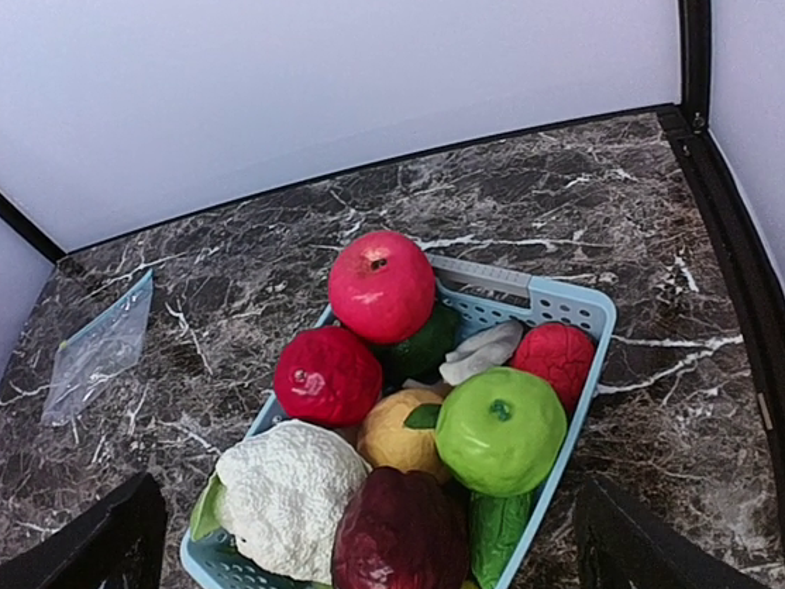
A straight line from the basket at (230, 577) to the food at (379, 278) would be 24.3 cm long.
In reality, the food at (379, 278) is 7.7 cm wide.
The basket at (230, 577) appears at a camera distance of 28.9 cm.
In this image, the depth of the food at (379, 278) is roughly 31.5 cm.
